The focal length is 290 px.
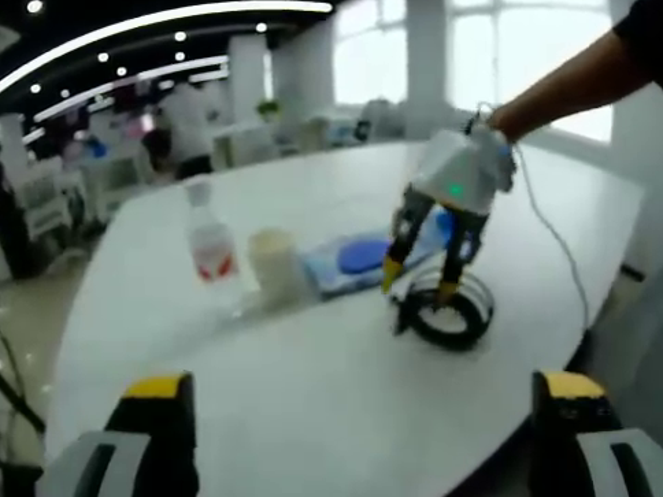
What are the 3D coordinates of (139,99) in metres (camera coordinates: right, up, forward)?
(-2.113, 1.590, 2.318)

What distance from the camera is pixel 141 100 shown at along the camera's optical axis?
2.344 metres

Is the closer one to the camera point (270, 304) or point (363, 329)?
point (363, 329)

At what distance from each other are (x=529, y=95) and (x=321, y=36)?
207.36 inches

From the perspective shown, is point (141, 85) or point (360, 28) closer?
point (141, 85)

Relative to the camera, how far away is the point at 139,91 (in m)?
2.274

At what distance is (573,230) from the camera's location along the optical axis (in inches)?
20.06

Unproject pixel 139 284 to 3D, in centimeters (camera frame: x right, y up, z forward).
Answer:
(-34.6, -6.1, 43.6)

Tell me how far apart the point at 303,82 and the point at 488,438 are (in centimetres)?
589.1

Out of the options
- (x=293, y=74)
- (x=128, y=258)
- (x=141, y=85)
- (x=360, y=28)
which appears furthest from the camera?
(x=293, y=74)

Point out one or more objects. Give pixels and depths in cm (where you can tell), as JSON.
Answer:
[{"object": "paper cup", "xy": [273, 267], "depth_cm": 34.9}, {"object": "water bottle", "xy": [207, 248]}, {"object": "cable", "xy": [447, 318]}]

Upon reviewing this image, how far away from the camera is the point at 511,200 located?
680 mm

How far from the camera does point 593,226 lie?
525 millimetres

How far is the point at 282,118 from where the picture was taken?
10.160 ft

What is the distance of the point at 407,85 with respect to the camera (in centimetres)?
297.3

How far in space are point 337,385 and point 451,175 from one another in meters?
0.218

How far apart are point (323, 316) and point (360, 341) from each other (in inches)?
2.41

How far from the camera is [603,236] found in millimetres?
477
